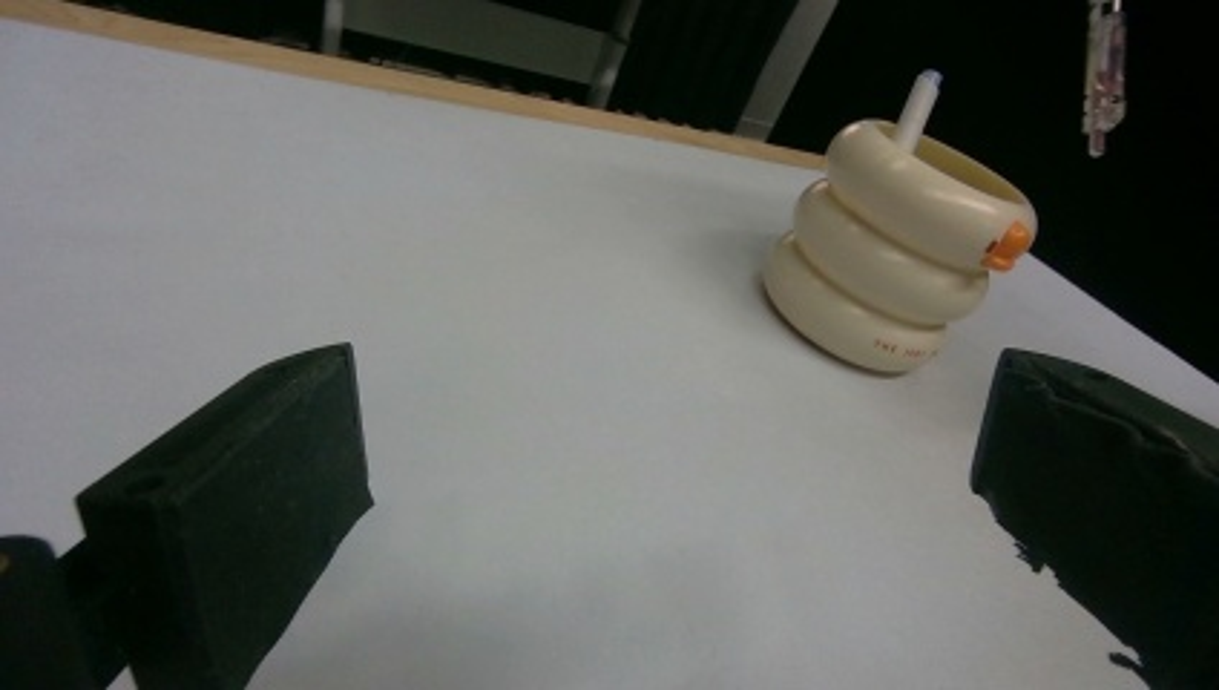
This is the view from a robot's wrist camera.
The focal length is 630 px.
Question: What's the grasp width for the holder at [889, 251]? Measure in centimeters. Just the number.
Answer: 9.7

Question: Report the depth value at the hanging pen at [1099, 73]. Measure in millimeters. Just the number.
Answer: 246

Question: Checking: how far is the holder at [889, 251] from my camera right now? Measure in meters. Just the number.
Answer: 0.280

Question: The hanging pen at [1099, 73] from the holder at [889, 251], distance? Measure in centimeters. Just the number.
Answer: 10.1

